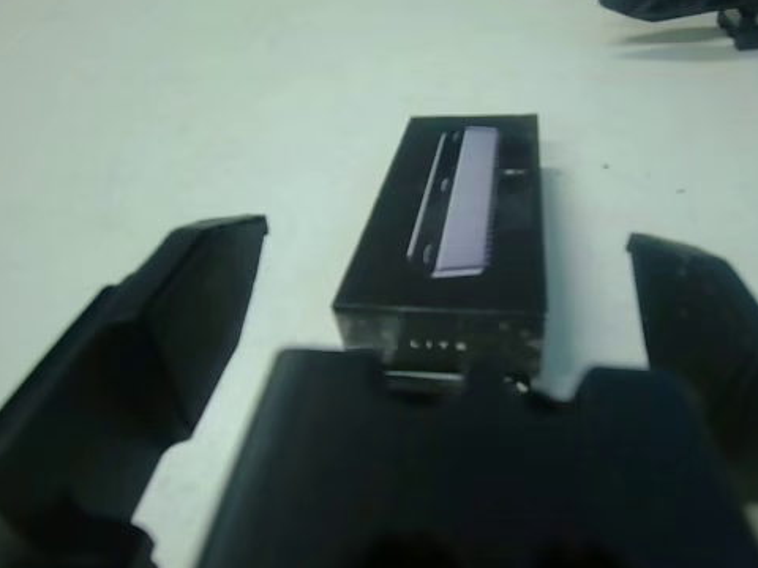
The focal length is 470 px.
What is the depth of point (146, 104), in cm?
27.2
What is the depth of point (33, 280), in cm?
19.8
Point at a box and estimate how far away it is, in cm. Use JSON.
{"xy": [444, 292], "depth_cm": 12.2}
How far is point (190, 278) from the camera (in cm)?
8.5
